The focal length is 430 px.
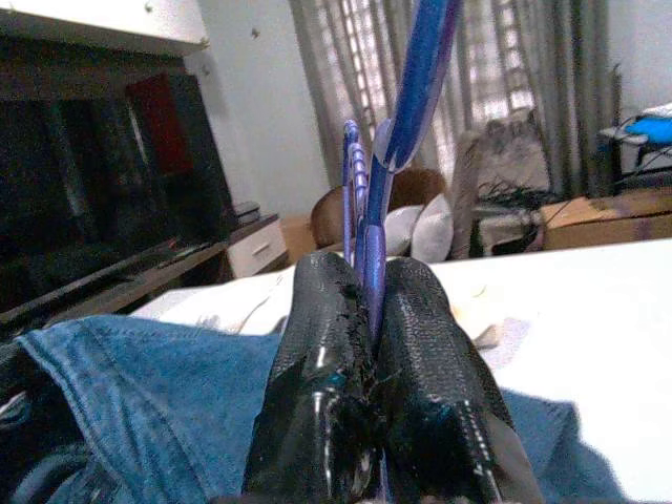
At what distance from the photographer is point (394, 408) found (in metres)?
0.062

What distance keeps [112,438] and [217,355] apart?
0.218 ft

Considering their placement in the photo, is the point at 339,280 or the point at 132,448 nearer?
the point at 339,280

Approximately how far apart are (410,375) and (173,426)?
0.605ft

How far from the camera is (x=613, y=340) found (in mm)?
433

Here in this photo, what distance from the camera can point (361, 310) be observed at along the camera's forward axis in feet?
0.246

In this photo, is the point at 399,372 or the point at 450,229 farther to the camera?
the point at 450,229

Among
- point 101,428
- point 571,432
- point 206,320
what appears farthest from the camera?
point 206,320

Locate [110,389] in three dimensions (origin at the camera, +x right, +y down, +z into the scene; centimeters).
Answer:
(-10.9, 6.8, 20.6)

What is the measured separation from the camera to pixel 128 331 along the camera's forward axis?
9.17 inches

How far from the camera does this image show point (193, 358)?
0.781 feet

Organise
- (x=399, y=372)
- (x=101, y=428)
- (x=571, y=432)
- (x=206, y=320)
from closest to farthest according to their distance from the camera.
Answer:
(x=399, y=372) < (x=101, y=428) < (x=571, y=432) < (x=206, y=320)

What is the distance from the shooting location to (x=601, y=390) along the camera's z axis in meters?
0.371

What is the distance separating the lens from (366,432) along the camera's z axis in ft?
0.200

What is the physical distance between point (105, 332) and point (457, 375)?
0.721ft

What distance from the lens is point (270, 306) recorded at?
0.385 metres

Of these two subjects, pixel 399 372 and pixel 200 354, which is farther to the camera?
pixel 200 354

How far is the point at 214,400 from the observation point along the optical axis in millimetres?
229

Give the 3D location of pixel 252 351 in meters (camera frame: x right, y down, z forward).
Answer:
(-0.050, 0.062, 0.256)

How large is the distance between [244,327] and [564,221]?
3.726 feet

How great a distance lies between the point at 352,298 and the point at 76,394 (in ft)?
0.605

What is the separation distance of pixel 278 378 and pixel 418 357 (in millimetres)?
21

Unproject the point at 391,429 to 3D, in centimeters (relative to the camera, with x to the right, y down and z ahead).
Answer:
(0.8, 2.6, 6.2)
